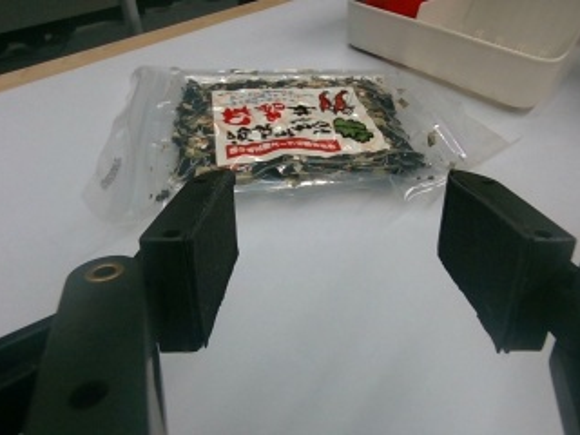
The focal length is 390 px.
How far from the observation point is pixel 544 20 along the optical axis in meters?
0.398

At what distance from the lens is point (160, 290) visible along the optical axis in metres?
0.079

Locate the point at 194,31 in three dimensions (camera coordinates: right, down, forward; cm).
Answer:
(-10.6, -20.8, 44.8)

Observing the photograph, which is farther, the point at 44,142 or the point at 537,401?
the point at 44,142

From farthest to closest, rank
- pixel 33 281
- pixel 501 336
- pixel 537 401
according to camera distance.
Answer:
pixel 33 281 → pixel 537 401 → pixel 501 336

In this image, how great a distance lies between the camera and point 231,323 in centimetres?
19.3

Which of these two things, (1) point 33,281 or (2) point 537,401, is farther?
(1) point 33,281

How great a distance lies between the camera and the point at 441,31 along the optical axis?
348 millimetres

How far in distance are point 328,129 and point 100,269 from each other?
22.9cm

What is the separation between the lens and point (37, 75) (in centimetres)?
37.9

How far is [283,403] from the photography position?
0.546 ft

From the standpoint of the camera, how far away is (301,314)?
0.197m

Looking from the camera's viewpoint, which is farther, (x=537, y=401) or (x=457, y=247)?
(x=537, y=401)

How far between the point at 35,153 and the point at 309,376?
24.3 centimetres

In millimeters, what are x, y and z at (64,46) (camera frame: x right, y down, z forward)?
(-1027, -782, 1853)

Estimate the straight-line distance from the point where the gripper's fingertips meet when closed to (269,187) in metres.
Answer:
0.139

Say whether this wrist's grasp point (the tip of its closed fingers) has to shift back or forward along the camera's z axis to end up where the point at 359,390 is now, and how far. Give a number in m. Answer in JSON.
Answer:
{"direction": "forward", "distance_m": 0.064}

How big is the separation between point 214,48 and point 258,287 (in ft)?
1.008

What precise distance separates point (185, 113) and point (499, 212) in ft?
0.858

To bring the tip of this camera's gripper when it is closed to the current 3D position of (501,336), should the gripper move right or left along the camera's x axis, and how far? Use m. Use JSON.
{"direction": "right", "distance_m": 0.033}

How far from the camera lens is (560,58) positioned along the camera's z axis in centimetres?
30.4

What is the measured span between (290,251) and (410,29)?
0.882 ft

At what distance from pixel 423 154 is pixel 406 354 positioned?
0.476 ft

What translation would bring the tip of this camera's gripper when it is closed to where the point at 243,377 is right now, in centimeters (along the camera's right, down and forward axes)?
(-3.2, 7.5, 6.7)

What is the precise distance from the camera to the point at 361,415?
16.3 cm

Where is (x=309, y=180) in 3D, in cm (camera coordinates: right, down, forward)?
(1.2, -2.3, 24.8)

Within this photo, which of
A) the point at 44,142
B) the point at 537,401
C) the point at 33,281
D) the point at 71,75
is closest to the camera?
the point at 537,401
